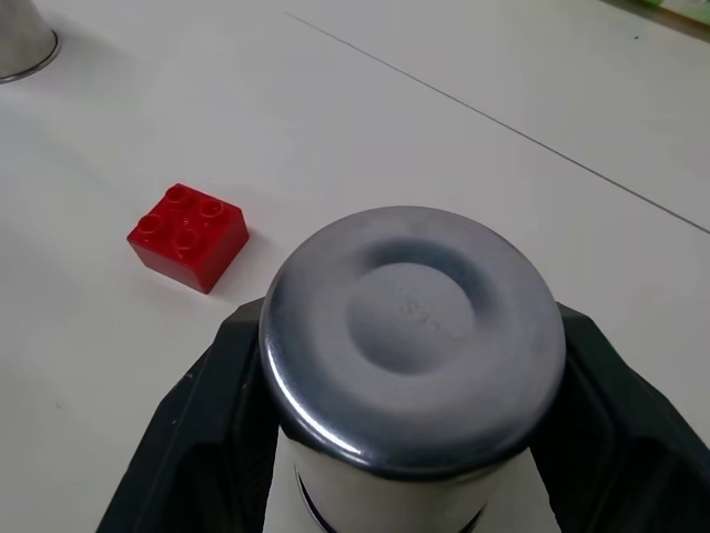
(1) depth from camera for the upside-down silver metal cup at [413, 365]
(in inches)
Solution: Roughly 2.5 inches.
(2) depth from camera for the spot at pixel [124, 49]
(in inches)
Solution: Roughly 10.3 inches.
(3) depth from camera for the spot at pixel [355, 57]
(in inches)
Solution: Roughly 10.7 inches.
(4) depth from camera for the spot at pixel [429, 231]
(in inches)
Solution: Roughly 2.9 inches.
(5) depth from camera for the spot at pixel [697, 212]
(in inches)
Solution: Roughly 8.2 inches.
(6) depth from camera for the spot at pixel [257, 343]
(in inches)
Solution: Roughly 2.8 inches.
